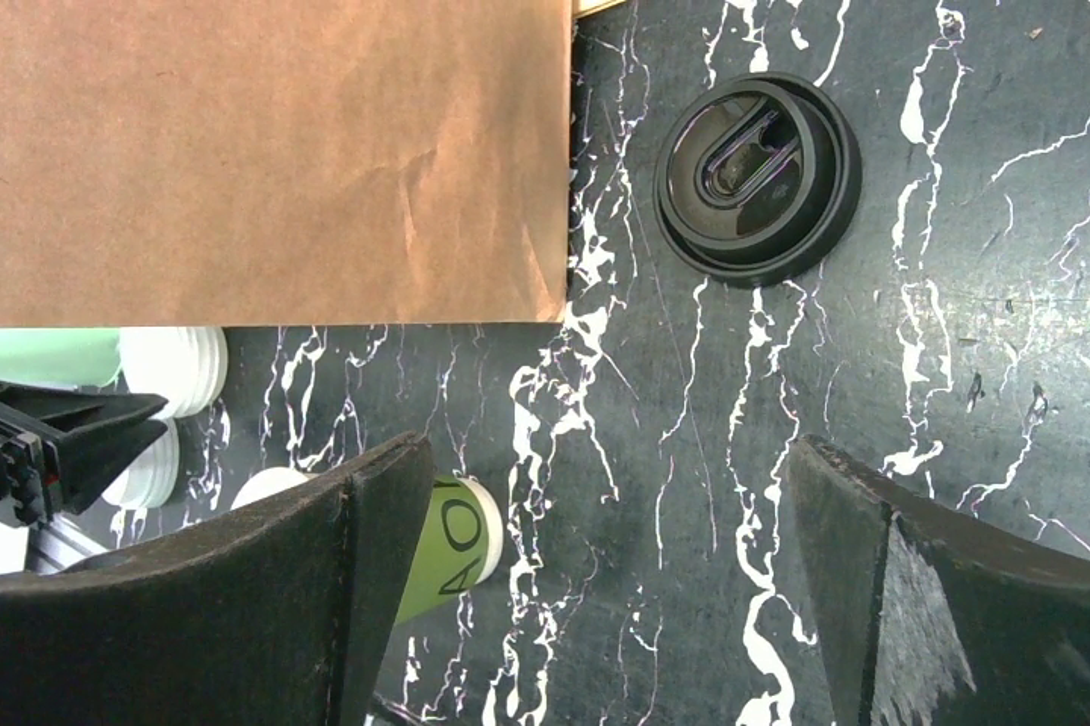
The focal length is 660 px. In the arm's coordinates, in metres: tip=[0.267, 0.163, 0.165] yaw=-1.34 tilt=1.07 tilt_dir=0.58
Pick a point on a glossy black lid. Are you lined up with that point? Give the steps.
Glossy black lid: at (759, 177)
Going straight down, the gripper lands at: (807, 439)
Offset right in the picture ≈ -0.005 m
Offset up in the picture ≈ 0.105 m
Picture right, in the arm's axes = (cos(yaw), sin(yaw)) = (cos(-1.34), sin(-1.34)) = (0.229, -0.973)
Picture up, in the arm's axes = (-sin(yaw), cos(yaw)) = (0.973, 0.229)
Move = offset right × picture right + offset up × picture up = -0.005 × (0.229, -0.973) + 0.105 × (0.973, 0.229) = (0.101, 0.029) m
Target = tip + move = (0.267, 0.163) + (0.101, 0.029) = (0.368, 0.192) m
Distance to move = √(0.101² + 0.029²) = 0.105 m
Lined up (within 0.02 m)? 0.105 ≥ 0.02, so no
